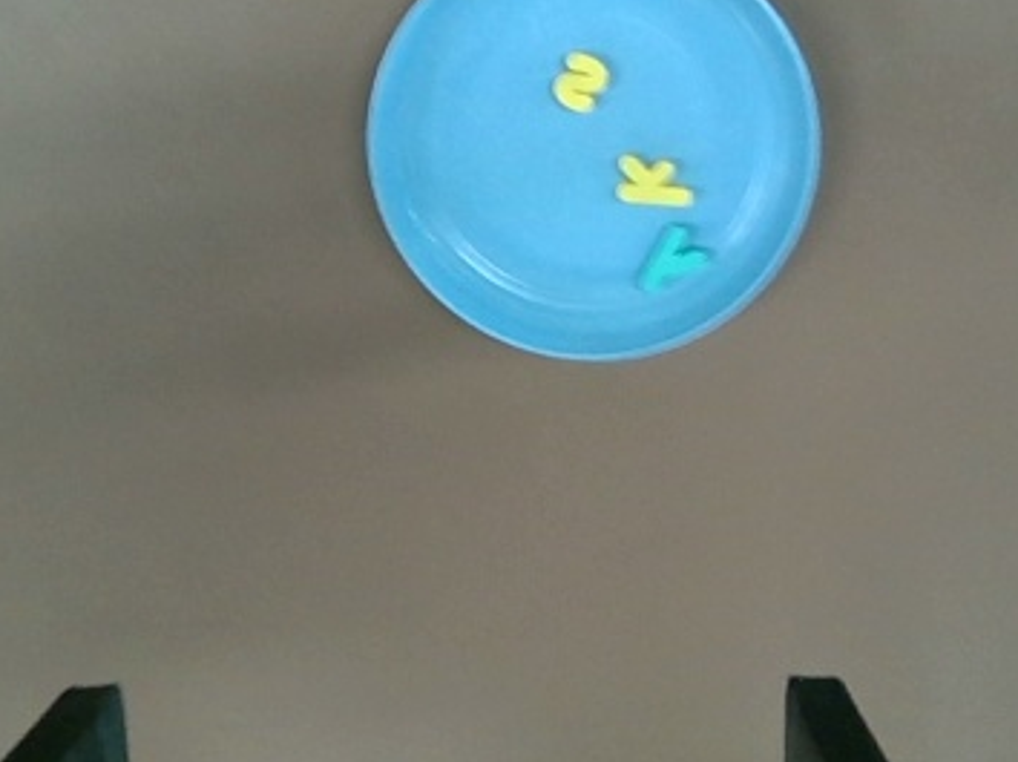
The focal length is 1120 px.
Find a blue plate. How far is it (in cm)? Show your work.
Location: (596, 107)
Endpoints: (369, 139), (818, 139)
Apparent size = 818 - 369 = 449 px
Physical size ≈ 19.7 cm
Distance from the camera = focal length × physical size / apparent size = 1120 × 19.7 / 449 = 49.1 cm
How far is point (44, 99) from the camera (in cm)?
52.1
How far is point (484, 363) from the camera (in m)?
0.554
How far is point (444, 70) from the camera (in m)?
0.493
